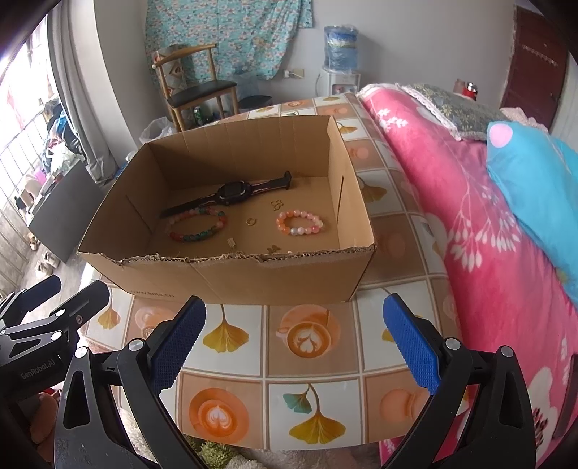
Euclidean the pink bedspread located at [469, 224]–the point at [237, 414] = 38.6 centimetres
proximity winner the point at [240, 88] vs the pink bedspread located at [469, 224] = The pink bedspread located at [469, 224]
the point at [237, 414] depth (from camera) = 16.3 centimetres
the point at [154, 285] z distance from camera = 19.8 centimetres
